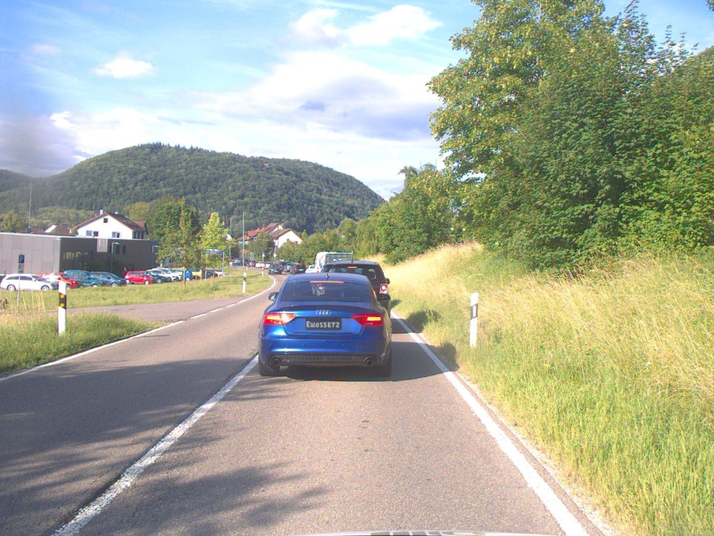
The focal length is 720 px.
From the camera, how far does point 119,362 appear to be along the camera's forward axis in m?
11.3

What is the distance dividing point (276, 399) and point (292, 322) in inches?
46.7

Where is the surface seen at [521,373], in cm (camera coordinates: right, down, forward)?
(210, 129, 913)

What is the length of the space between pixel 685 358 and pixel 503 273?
18.0 metres

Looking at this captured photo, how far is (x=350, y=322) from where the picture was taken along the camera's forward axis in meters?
9.19

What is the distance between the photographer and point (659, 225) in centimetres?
1828

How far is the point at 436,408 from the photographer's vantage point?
7.81m

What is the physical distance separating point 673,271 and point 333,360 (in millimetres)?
7754

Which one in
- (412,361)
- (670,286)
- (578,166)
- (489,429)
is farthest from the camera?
(578,166)

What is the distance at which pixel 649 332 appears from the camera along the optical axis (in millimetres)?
9232

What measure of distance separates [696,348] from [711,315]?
1579 millimetres

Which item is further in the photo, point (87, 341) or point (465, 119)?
point (465, 119)

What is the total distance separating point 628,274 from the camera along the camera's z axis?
1427 centimetres

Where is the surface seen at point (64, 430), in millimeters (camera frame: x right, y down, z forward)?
(-2625, 1395, 6623)

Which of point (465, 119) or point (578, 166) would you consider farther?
point (465, 119)

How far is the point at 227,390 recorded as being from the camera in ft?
29.4

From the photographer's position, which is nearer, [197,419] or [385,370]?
[197,419]

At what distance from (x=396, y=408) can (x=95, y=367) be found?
512cm

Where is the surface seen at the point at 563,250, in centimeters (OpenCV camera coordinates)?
(619, -51, 2138)

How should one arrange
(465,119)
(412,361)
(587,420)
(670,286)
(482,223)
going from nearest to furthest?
(587,420)
(412,361)
(670,286)
(465,119)
(482,223)

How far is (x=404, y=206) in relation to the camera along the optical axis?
60.0 meters

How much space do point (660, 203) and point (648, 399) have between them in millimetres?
14937

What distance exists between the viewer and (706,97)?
1865cm
